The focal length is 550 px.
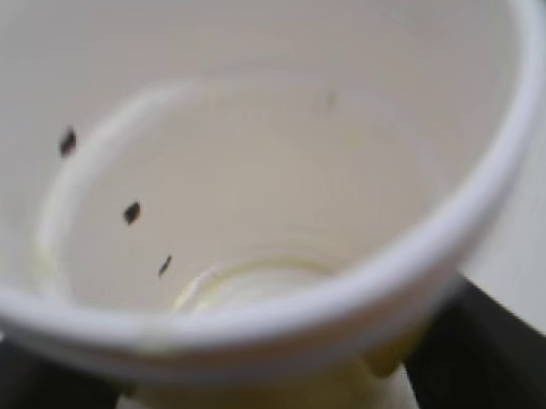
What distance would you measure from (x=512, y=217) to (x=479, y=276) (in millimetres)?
22

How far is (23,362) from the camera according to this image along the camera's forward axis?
0.08 metres

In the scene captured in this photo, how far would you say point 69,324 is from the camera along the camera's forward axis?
3.50 inches

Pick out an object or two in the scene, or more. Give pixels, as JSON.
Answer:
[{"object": "cup", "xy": [249, 159]}]

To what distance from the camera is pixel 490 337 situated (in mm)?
87

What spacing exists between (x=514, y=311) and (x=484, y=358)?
0.05m

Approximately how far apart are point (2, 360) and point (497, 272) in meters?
0.11

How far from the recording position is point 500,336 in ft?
0.28

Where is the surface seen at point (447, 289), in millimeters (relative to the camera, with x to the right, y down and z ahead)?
(32, 16, 103)

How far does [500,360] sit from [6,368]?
0.226ft

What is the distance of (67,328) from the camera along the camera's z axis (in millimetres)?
88

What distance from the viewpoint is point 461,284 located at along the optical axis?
105mm

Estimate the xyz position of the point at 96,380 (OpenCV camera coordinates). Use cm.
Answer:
(-3.1, 3.1, 10.0)

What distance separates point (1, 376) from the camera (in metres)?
0.07

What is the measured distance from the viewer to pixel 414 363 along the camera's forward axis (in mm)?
115
